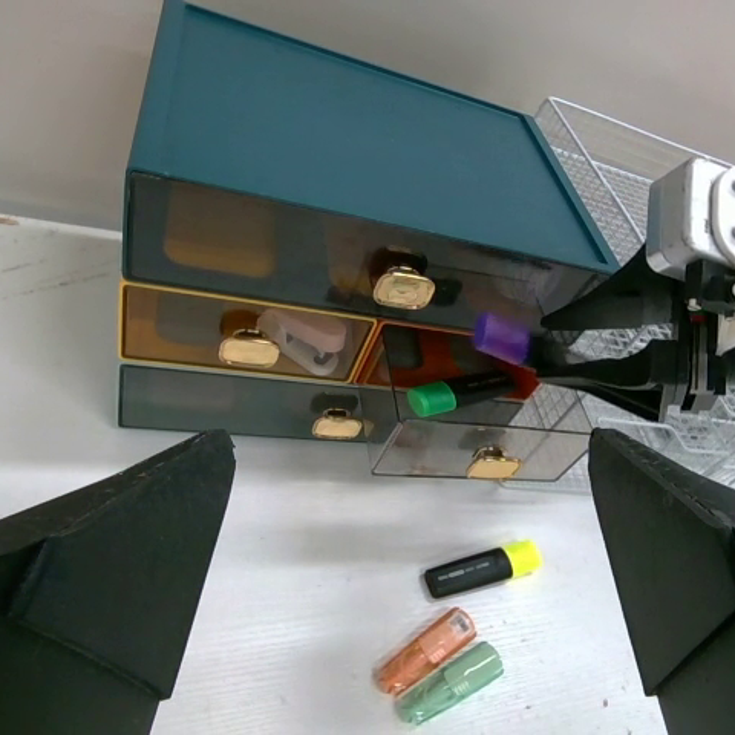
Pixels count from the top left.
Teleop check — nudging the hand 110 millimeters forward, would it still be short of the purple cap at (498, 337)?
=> Yes
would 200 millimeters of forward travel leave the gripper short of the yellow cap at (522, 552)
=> No
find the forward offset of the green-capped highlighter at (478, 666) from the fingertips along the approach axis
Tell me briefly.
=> About 27 millimeters along the axis.
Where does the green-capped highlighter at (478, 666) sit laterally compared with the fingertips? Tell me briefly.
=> About 41 millimeters to the right, I think.
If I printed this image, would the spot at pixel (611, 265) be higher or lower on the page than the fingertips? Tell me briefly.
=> The spot at pixel (611, 265) is higher in the image.
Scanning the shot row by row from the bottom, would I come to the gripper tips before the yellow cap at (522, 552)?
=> No.
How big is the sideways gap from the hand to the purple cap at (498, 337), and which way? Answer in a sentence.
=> My estimate is 49 millimeters to the right.
